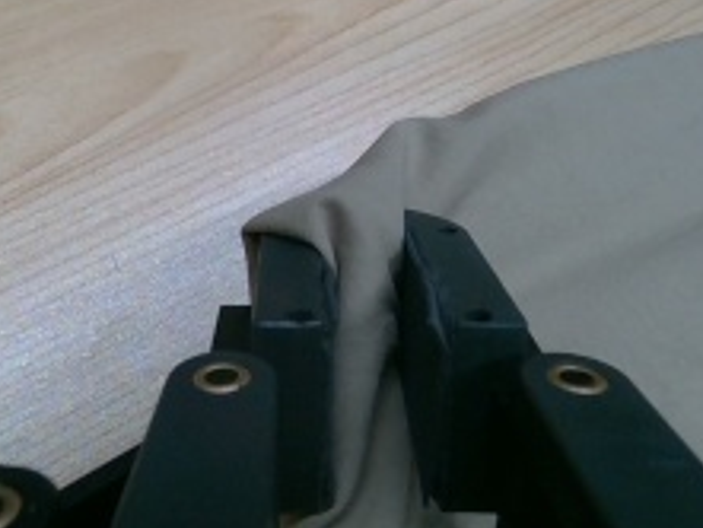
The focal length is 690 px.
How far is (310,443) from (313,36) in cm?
14.0

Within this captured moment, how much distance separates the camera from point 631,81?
0.689 feet

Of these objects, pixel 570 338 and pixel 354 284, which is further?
pixel 570 338

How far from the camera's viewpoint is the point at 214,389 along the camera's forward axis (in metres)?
0.071

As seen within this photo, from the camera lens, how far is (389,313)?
0.102m

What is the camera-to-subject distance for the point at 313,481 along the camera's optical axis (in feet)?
0.267

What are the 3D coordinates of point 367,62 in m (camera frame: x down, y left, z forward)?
(-0.057, -0.004, 0.193)

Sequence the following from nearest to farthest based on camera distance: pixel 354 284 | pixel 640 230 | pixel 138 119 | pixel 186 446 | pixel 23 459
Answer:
pixel 186 446 < pixel 354 284 < pixel 23 459 < pixel 138 119 < pixel 640 230

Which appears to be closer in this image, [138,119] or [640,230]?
[138,119]

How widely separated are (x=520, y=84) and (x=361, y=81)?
4.7 cm

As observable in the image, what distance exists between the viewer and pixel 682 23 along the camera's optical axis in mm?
237

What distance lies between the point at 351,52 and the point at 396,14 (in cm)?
2.3

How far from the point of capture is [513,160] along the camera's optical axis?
0.184 meters

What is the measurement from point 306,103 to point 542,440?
13.2 centimetres

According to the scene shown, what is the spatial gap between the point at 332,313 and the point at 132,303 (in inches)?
2.78

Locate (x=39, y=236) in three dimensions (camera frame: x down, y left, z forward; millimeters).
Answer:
(-6, 68, 146)

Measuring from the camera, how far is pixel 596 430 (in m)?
0.066

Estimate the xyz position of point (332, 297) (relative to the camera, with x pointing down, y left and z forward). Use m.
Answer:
(0.004, 0.003, 0.093)

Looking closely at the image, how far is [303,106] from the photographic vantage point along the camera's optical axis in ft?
0.592

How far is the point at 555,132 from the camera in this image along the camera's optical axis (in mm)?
193

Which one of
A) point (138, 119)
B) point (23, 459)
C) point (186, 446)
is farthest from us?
point (138, 119)

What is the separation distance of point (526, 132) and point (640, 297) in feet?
0.169
